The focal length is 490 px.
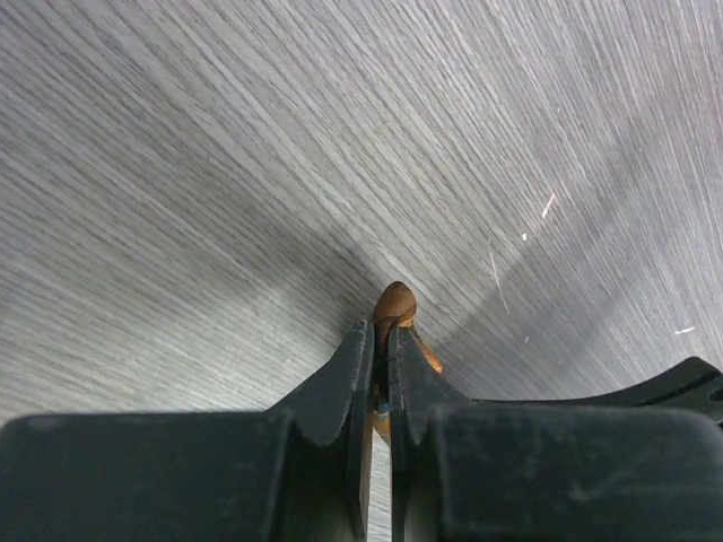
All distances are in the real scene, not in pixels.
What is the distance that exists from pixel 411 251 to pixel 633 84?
12.9 centimetres

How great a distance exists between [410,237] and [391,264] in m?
0.012

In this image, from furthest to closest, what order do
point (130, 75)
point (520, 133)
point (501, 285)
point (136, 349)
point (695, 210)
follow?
point (695, 210) > point (501, 285) > point (520, 133) > point (136, 349) > point (130, 75)

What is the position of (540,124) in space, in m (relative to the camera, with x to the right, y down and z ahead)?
(0.072, -0.059, 0.192)

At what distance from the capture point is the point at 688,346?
1.071 ft

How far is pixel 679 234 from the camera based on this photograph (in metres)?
0.271

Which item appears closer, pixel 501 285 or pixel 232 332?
pixel 232 332

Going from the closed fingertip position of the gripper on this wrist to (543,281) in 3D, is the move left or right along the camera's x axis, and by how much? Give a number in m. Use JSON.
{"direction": "right", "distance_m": 0.081}

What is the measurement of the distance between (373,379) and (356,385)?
0.68 inches

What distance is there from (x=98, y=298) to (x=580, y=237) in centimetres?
20.0

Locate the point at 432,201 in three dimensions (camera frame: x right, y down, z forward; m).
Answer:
(0.026, -0.026, 0.179)

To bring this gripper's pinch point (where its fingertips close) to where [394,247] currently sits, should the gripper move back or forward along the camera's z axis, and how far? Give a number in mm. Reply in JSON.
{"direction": "forward", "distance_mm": 29}

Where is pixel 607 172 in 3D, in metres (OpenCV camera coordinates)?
(0.115, -0.046, 0.221)

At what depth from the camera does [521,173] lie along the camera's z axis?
196 millimetres

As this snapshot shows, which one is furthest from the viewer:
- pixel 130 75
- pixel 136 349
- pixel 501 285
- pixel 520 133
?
pixel 501 285

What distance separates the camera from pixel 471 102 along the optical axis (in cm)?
17.3

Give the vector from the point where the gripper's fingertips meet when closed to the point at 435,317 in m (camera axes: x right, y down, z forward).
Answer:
(0.026, 0.001, 0.051)

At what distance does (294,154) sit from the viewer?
149 millimetres

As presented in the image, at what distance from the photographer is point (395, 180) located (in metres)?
0.169

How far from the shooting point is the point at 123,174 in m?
0.129

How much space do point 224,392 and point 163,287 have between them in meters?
0.043

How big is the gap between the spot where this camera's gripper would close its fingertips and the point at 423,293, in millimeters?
48

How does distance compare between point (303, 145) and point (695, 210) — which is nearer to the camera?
point (303, 145)

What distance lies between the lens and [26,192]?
0.121 m

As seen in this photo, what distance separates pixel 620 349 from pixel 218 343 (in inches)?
9.35

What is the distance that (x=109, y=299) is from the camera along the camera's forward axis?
0.453 feet

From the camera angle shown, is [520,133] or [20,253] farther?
[520,133]
